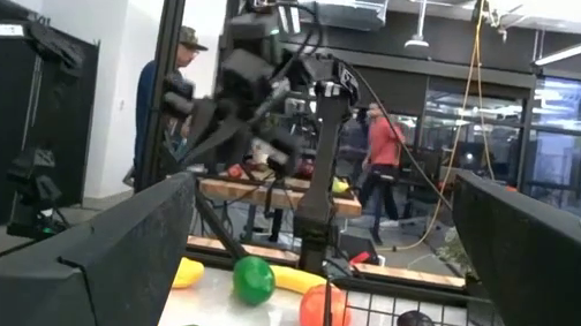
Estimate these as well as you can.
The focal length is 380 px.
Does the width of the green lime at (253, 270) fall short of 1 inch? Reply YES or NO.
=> NO.
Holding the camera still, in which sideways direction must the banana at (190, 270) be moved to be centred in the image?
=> Right.
